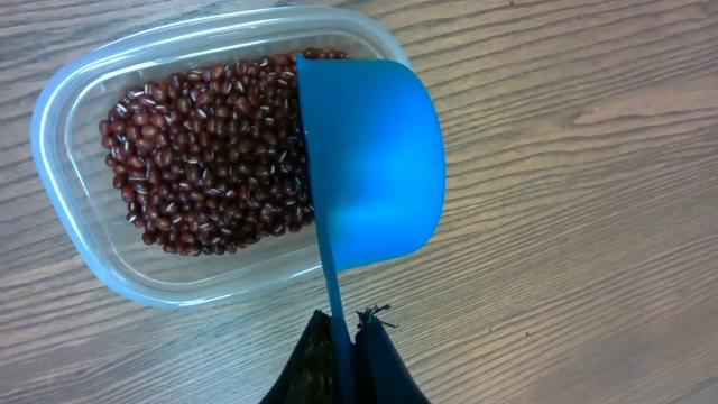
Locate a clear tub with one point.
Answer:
[77,242]

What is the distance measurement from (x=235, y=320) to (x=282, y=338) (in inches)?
1.48

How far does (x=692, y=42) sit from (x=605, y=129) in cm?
10.8

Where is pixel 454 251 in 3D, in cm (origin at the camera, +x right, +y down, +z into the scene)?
(8.0, 4.1, 29.1)

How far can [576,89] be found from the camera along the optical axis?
0.939 feet

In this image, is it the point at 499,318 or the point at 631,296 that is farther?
the point at 631,296

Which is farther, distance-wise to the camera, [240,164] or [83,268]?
[83,268]

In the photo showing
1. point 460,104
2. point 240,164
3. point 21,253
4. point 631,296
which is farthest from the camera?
point 631,296

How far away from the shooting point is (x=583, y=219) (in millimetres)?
323

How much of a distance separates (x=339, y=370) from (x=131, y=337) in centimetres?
22.7

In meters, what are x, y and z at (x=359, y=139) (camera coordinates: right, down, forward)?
(0.001, -0.019, 0.112)

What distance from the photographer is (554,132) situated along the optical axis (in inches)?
11.45

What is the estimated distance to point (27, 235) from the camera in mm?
202

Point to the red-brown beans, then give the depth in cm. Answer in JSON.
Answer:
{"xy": [208, 152], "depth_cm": 17.0}

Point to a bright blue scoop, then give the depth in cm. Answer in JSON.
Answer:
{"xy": [376, 157], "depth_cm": 11.2}

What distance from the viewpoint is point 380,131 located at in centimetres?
11.3

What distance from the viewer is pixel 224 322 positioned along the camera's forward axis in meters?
0.249

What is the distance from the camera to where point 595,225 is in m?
0.330

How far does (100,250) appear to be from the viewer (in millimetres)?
149

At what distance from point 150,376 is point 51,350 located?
2.35 inches
